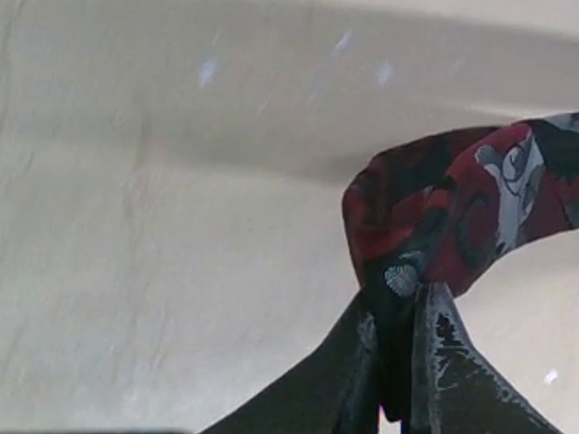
The 3D distance between the point at [318, 311] and the point at [115, 230] comes to 3 in.
Measured in 3D, the distance from the point at [25, 261] to the point at [168, 360] is 2 in.
Depth-wise, of the point at [25, 261] and the point at [318, 311], the nearer is the point at [25, 261].
Measured in 3D, the distance from the point at [408, 311] to the point at [163, 134] is 6 in.
Between the point at [408, 311] and the point at [168, 360], the one closer to the camera is the point at [408, 311].
The distance from the camera to the point at [163, 134] is 10 in.
Along the camera's viewing axis, the point at [115, 230] is 10 in out.
The point at [85, 124] appears at a camera distance of 10 in.
